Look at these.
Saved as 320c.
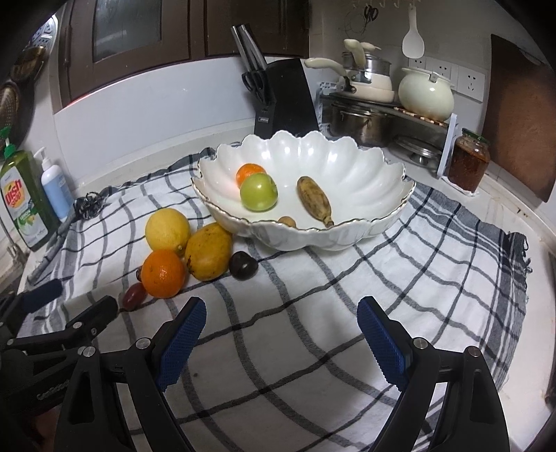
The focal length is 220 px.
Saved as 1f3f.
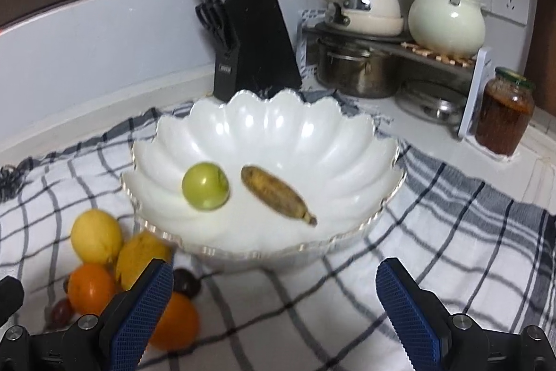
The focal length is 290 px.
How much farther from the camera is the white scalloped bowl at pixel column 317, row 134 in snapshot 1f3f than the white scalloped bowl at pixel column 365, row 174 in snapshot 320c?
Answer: 0.065 metres
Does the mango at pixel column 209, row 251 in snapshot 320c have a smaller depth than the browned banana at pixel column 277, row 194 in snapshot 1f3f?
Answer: Yep
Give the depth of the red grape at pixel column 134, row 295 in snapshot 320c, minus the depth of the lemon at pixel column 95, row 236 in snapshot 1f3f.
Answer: -0.047 metres
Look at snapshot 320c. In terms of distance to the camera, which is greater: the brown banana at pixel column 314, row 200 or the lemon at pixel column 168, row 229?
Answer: The brown banana
